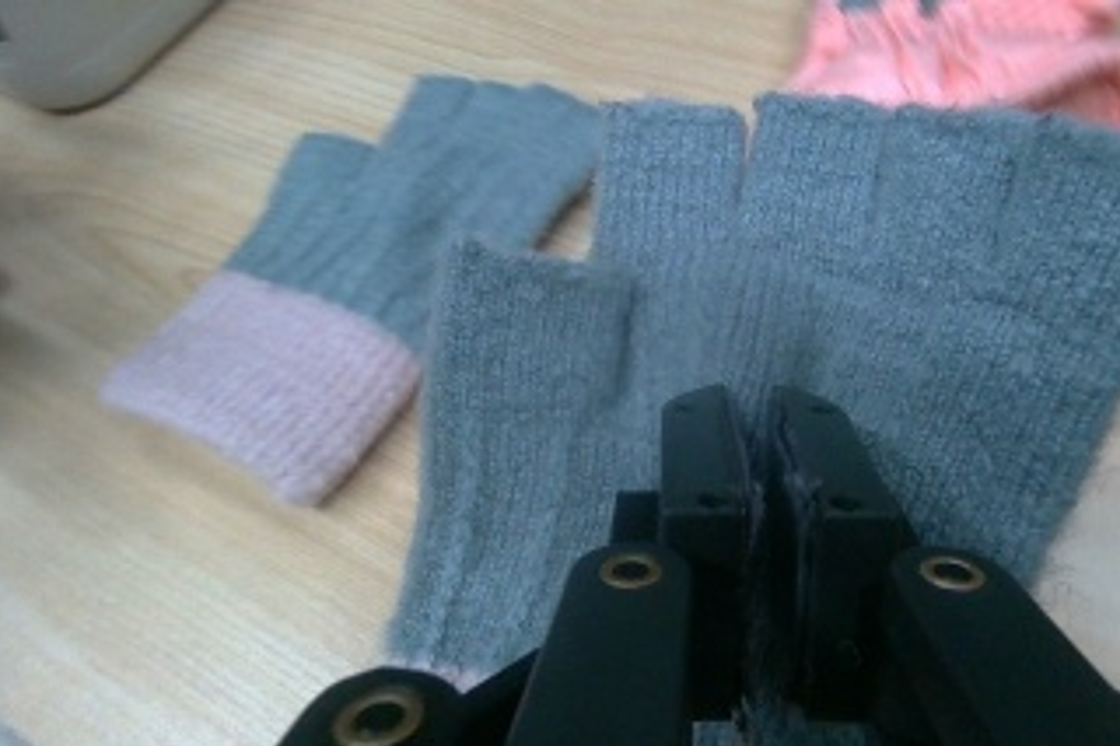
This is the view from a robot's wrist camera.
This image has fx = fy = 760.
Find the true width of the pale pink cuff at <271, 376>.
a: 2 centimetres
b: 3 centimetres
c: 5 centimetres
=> c
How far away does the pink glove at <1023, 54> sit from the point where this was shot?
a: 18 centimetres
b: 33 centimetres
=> a
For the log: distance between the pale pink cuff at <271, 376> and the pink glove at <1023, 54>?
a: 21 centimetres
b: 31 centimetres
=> a
